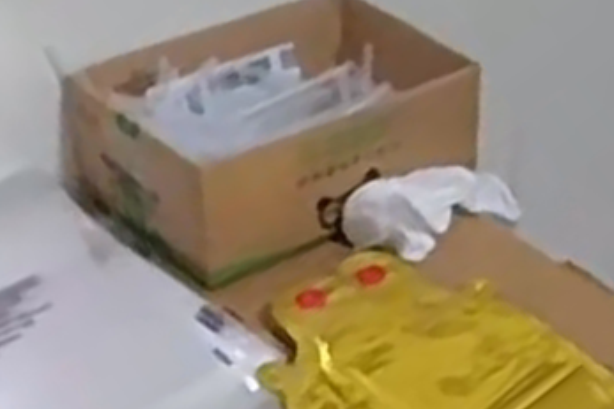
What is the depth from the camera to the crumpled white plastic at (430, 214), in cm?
75.1
